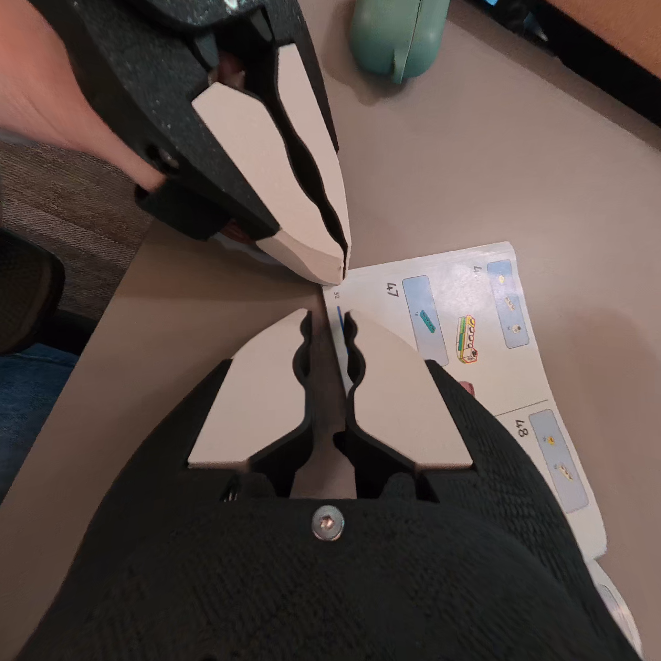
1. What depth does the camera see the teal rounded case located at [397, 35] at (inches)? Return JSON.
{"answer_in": 5.8}
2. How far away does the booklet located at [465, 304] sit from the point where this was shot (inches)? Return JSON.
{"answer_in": 6.6}
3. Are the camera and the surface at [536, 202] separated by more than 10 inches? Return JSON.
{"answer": false}
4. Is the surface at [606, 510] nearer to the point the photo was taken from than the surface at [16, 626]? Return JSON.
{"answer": false}
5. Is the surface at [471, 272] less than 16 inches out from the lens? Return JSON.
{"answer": true}
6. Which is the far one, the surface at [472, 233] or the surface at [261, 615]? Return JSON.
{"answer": "surface at [472, 233]"}
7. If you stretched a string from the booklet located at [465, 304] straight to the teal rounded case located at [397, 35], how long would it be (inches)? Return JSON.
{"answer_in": 5.9}
